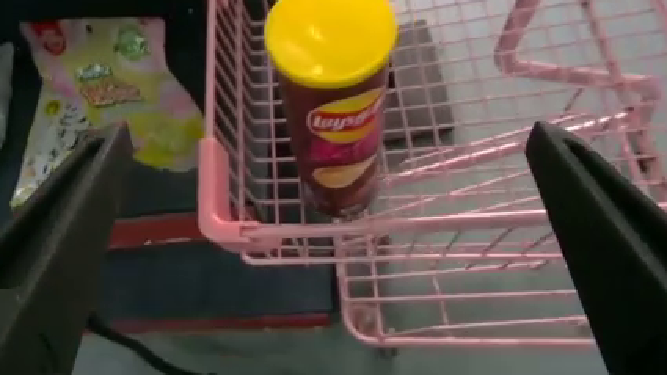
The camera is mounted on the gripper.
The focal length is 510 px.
If you measured from the camera, would pixel <324, 112> or pixel <352, 185> be closer? Pixel <324, 112>.
Check whether pixel <121, 361> lies at a greater depth than pixel <190, 33>. Yes.
How far away from the viewer does pixel <185, 366> sit? 1.039 m.
Does pixel <2, 3> lie beyond 1.1 m of the camera? No.
Range to pixel <311, 60>? 0.261 m.
